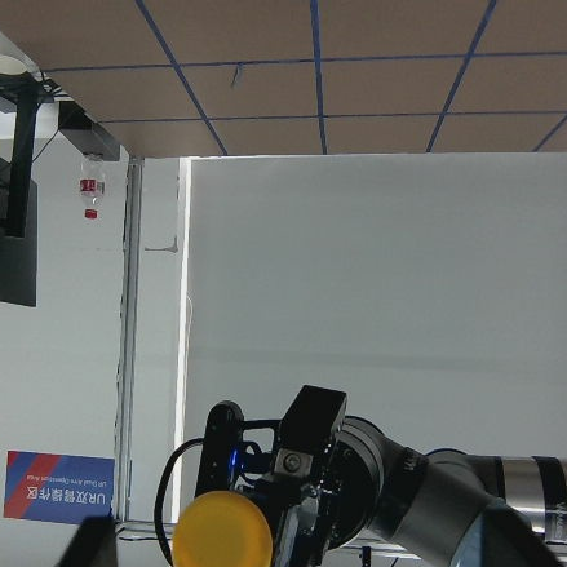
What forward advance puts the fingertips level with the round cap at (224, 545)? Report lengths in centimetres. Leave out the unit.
8.2
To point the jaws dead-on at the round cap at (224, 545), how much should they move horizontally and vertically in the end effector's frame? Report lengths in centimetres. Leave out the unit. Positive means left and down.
2.3, 4.8
